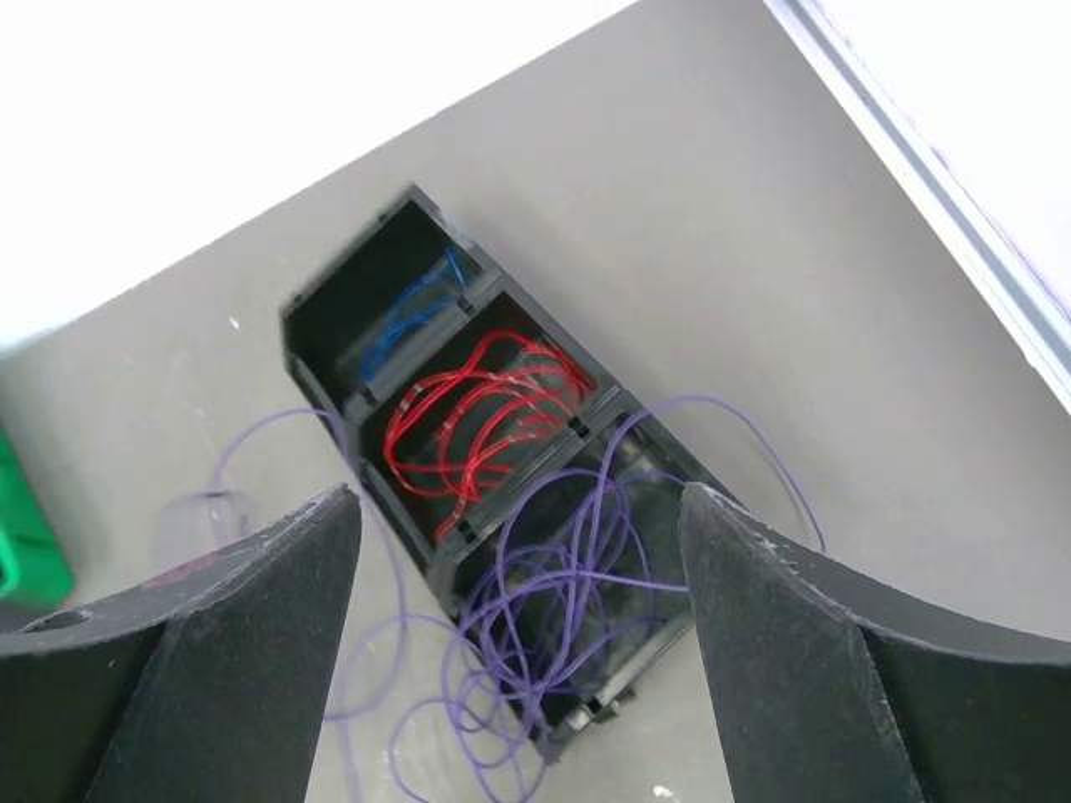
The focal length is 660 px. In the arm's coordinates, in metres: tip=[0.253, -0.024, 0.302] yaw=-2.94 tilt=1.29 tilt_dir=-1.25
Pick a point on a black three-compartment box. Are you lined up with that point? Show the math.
Black three-compartment box: pixel (410, 305)
Spot straight below the gripper: (695, 613)
Offset right in the picture ≈ -0.207 m
Offset up in the picture ≈ 0.247 m
Picture right, in the arm's axes = (cos(yaw), sin(yaw)) = (cos(-2.94), sin(-2.94)) = (-0.980, -0.200)
Picture up, in the arm's axes = (-sin(yaw), cos(yaw)) = (0.200, -0.980)
Move = offset right × picture right + offset up × picture up = -0.207 × (-0.980, -0.200) + 0.247 × (0.200, -0.980) = (0.252, -0.201) m
Goal = tip + move = (0.253, -0.024) + (0.252, -0.201) = (0.505, -0.225) m
Distance to move = √(0.252² + (-0.201)²) = 0.322 m
Lined up (within 0.02 m)? 0.322 ≥ 0.02, so no
